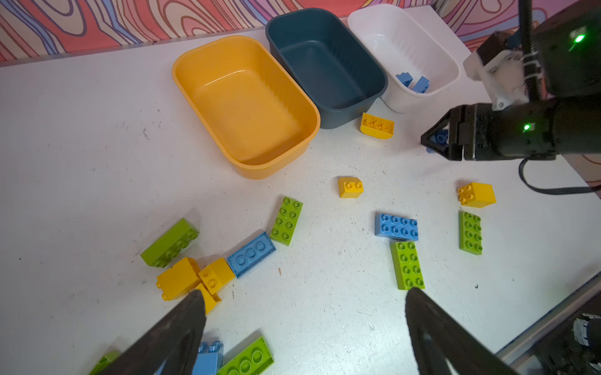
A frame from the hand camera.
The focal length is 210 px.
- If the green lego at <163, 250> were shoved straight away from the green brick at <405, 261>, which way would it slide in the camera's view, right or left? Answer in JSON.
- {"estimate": "left"}
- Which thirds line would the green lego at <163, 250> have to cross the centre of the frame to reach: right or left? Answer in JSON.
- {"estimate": "right"}
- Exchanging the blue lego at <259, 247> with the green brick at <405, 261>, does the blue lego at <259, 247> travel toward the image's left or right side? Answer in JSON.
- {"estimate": "right"}
